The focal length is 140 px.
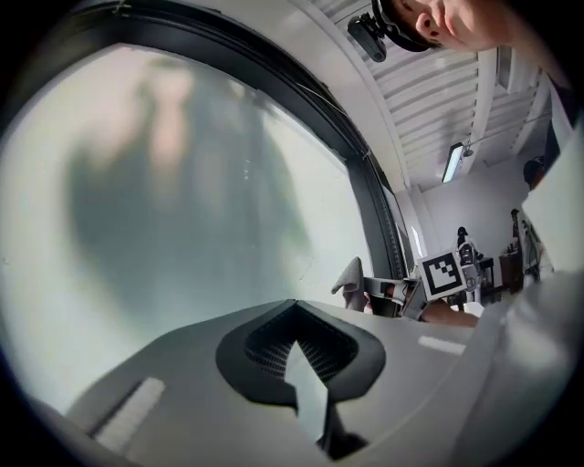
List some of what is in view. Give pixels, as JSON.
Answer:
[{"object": "cloth", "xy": [350, 283]}]

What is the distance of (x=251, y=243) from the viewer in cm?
14.4

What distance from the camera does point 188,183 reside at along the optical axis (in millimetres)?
112

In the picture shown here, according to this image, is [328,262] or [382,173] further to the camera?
[382,173]

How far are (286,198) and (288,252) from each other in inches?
3.27

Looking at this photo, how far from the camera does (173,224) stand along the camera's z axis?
0.10 m

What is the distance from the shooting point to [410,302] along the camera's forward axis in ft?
0.50

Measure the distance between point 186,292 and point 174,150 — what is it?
0.14 meters

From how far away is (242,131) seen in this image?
7.10 inches

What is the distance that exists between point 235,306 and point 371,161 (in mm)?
637

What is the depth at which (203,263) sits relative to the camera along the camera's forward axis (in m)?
0.10

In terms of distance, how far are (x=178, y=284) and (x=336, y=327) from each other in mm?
116

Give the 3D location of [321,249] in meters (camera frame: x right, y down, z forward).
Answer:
(0.048, 0.032, 0.230)

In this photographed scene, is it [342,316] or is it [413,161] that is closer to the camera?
[342,316]

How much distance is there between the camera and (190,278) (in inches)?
3.69

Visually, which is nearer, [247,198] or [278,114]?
[247,198]

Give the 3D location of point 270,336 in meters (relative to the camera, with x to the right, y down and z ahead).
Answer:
(-0.014, 0.065, 0.071)

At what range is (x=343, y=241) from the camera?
0.30 metres
